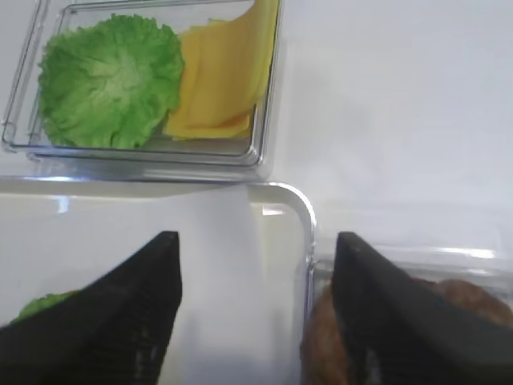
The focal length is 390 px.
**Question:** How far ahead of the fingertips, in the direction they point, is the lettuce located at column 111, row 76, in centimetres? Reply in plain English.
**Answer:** Close to 22.9 centimeters.

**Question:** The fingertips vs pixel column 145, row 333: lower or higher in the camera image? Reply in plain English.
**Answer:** In the camera image, the fingertips appear higher than pixel column 145, row 333.

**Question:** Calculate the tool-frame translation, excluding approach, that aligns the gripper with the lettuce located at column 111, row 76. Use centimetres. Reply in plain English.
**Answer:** The gripper should go 12.0 centimeters to the left and 2.8 centimeters up.

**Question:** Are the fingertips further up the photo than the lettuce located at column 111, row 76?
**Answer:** No.

